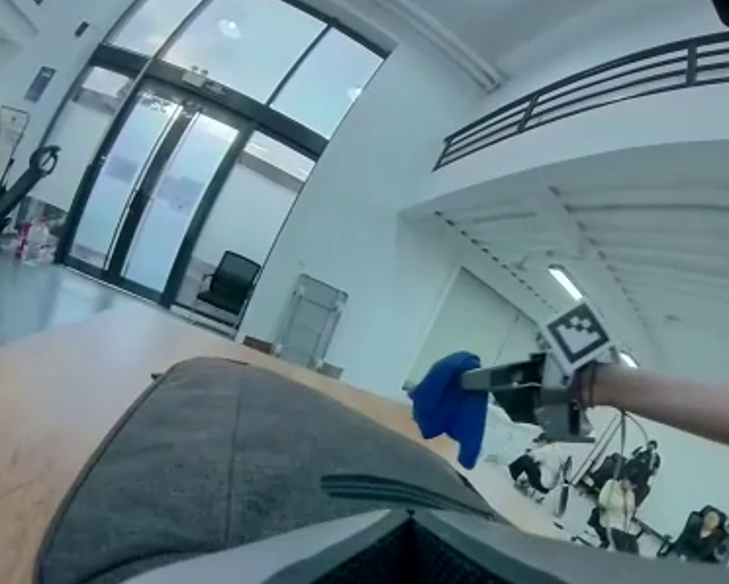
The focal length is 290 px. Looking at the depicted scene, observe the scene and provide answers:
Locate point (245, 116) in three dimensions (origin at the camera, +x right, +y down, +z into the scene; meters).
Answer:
(-1.539, -2.302, 3.684)

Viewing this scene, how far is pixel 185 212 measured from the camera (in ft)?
11.68

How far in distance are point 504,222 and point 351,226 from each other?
1871 millimetres

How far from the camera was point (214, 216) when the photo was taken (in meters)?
3.67

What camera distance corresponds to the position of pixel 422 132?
4057mm

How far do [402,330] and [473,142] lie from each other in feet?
8.61

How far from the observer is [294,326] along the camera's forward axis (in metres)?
3.63

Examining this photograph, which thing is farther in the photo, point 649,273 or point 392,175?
point 392,175

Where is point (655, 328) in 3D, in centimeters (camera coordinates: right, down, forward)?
(393.7, 26.8, 292.6)

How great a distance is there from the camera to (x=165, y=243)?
3509 millimetres

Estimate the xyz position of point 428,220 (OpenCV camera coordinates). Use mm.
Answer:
(872, -1026, 4168)

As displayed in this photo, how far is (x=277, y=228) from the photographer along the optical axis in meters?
3.89

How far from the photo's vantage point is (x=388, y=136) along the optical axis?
12.975 feet

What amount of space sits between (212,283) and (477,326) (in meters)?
3.86

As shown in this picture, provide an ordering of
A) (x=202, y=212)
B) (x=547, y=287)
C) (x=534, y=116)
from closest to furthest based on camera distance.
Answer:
1. (x=534, y=116)
2. (x=202, y=212)
3. (x=547, y=287)

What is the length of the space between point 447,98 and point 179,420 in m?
5.11

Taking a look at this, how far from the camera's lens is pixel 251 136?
3749 millimetres

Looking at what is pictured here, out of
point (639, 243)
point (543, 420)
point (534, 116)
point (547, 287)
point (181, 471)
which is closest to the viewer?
point (181, 471)

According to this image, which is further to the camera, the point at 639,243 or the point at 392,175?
the point at 392,175

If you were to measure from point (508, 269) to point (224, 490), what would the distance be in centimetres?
502.4

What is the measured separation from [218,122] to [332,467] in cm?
455.7

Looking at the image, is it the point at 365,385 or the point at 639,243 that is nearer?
the point at 639,243

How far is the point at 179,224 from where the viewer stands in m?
3.54
